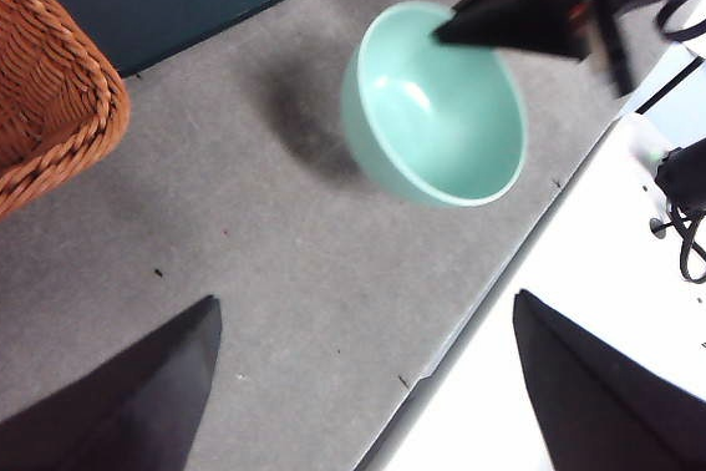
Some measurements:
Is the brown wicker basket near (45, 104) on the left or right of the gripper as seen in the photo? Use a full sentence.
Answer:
To center on the brown wicker basket near (45, 104), the arm must translate left.
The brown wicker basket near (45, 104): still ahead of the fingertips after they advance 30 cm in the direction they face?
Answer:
no
